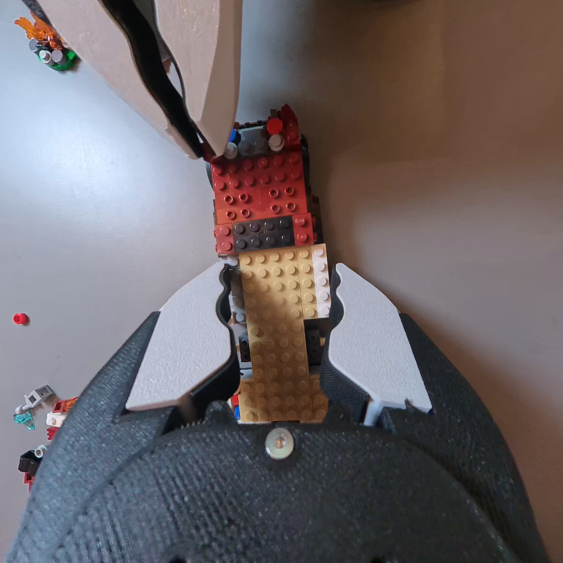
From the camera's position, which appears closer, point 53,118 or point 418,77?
point 418,77

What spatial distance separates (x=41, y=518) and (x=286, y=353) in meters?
0.10

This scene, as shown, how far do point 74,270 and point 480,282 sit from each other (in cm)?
26.2

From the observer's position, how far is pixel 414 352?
75 millimetres

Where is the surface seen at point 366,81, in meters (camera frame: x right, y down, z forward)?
(0.051, -0.119, 0.140)

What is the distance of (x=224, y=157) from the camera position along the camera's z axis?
12.4cm

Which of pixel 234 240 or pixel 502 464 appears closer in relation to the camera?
pixel 502 464

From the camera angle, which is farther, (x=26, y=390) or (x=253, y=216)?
(x=26, y=390)

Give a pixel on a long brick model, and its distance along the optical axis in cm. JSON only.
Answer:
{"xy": [268, 243], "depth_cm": 12.4}

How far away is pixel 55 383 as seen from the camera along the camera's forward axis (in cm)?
17.0

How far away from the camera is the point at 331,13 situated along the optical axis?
0.14 metres

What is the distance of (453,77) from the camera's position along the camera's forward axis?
0.14 m

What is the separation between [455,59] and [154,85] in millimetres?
163

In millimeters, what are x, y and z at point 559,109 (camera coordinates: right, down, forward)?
(153, -95, 130)

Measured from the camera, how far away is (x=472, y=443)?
54 millimetres

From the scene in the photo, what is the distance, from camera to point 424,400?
0.204 feet

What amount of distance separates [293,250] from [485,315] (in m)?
0.12

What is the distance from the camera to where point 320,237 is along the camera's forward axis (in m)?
0.13
